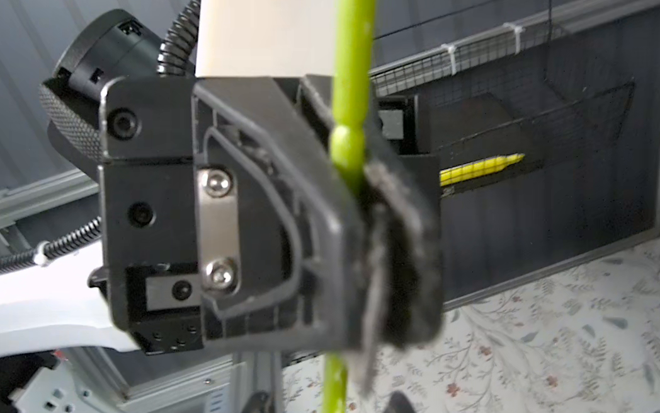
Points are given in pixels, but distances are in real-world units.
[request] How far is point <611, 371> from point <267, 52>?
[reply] 62.9 centimetres.
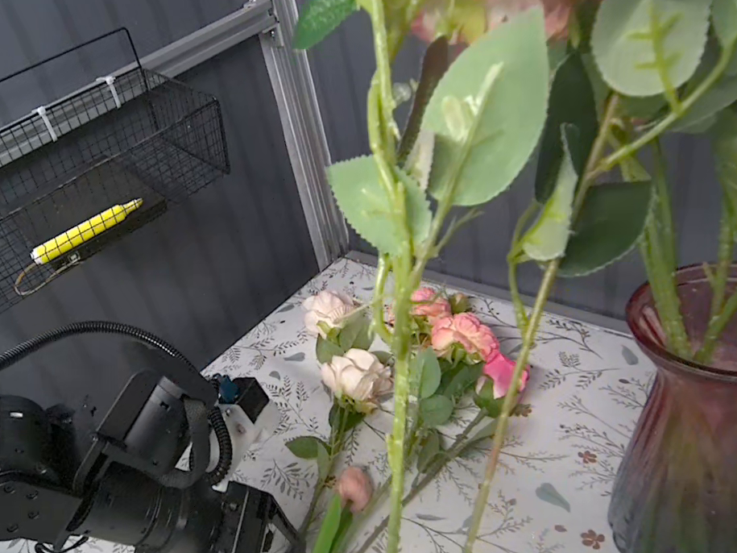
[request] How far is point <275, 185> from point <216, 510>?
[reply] 61.7 centimetres.
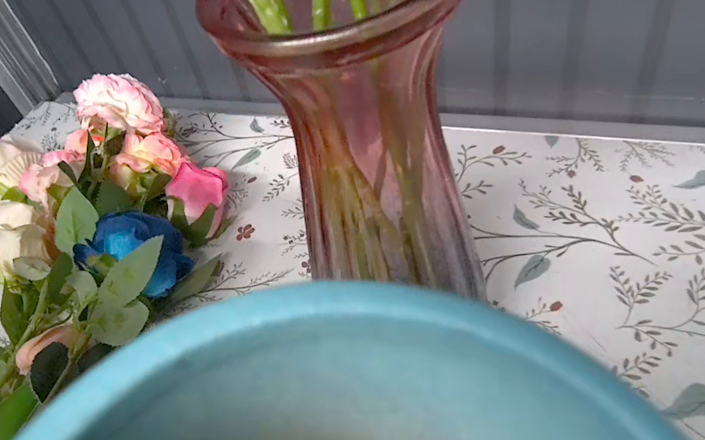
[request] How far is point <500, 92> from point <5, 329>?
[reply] 44.3 centimetres.
